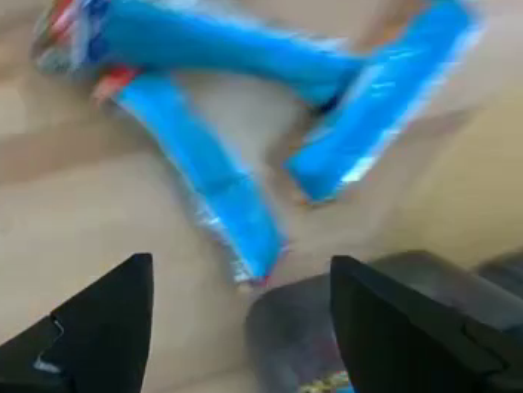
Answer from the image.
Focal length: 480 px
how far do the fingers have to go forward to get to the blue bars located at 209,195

About 115 mm.

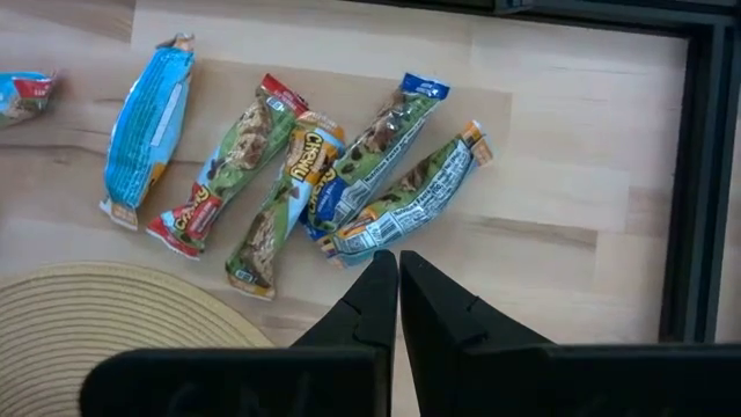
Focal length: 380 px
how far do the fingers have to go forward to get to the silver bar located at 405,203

About 136 mm.

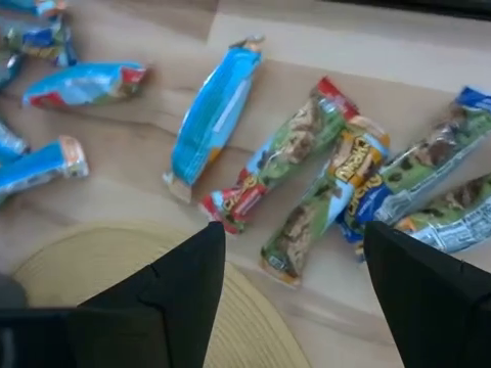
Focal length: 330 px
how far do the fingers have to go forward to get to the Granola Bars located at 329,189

About 110 mm.

